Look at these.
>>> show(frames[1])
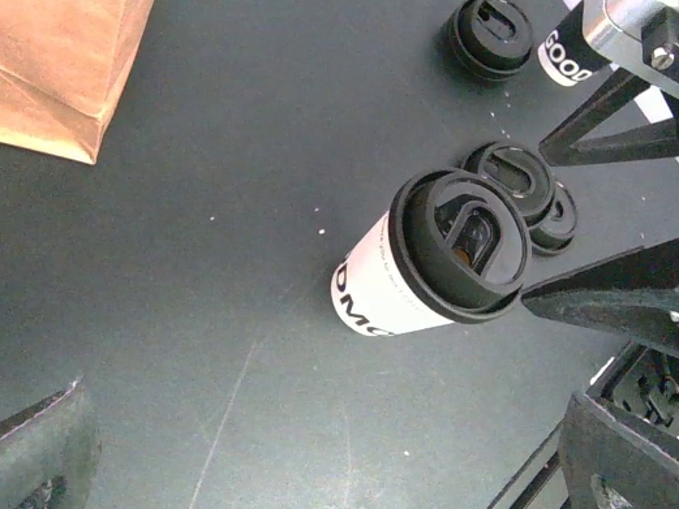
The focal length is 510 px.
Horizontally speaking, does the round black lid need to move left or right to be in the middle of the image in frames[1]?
left

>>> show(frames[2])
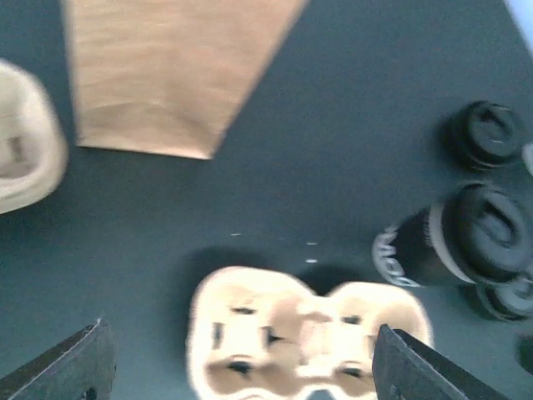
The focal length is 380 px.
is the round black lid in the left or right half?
right

